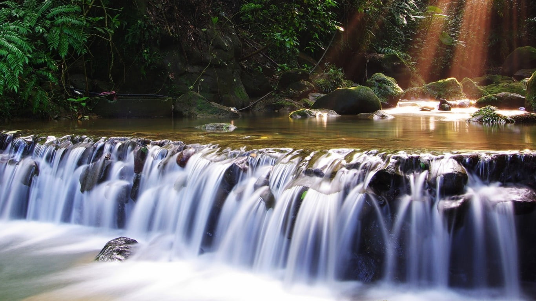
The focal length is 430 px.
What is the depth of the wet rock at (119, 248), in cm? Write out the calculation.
Edges: (94, 259), (138, 242)
Actual size: about 43.3 cm
Apparent size = sqrt((138 - 94)^2 + (259 - 242)^2) = 47 px
Distance = focal length * actual size / apparent size = 430 * 43.3 / 47 = 396.1 cm
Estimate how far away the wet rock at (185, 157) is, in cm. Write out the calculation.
Edges: (193, 148), (180, 167)
Actual size: about 25.6 cm
Apparent size = sqrt((193 - 180)^2 + (167 - 148)^2) = 23 px
Distance = focal length * actual size / apparent size = 430 * 25.6 / 23 = 478.6 cm
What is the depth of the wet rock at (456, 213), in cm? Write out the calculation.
Edges: (454, 195), (454, 231)
Actual size: about 27.4 cm
Apparent size = 231 - 195 = 36 px
Distance = focal length * actual size / apparent size = 430 * 27.4 / 36 = 327.3 cm
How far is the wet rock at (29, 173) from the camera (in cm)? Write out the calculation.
Edges: (30, 159), (30, 186)
Actual size: about 34.1 cm
Apparent size = 186 - 159 = 27 px
Distance = focal length * actual size / apparent size = 430 * 34.1 / 27 = 543.1 cm
